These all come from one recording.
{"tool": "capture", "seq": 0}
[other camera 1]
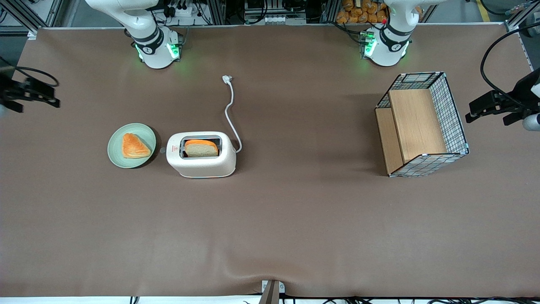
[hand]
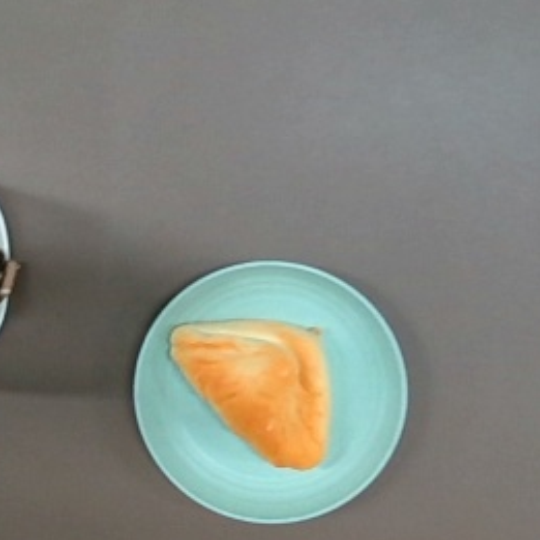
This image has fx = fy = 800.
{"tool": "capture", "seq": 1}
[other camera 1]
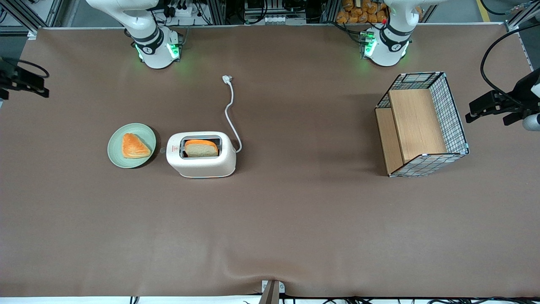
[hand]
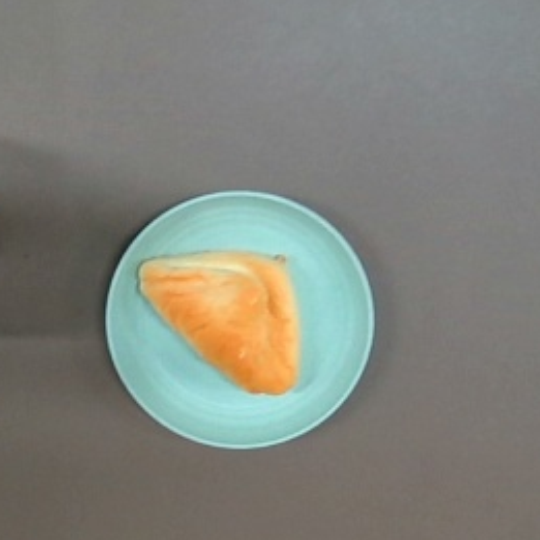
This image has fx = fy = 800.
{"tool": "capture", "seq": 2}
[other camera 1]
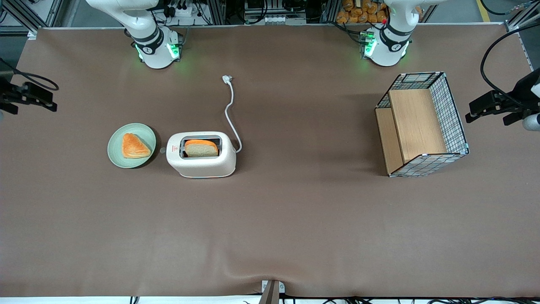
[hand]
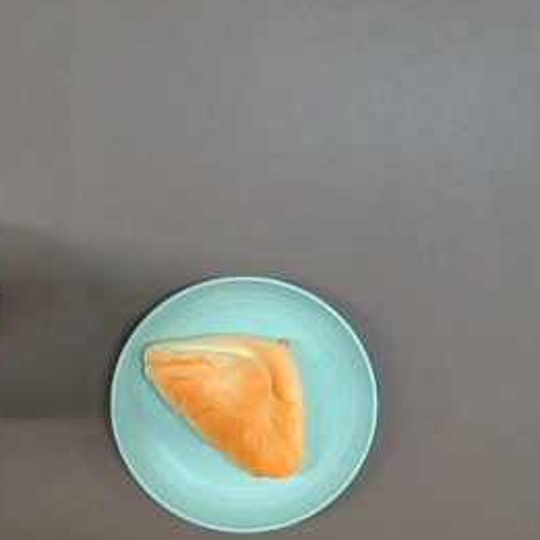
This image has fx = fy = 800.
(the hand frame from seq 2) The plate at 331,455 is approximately 200 mm in width.
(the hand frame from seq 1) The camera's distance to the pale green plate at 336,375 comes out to 613 mm.
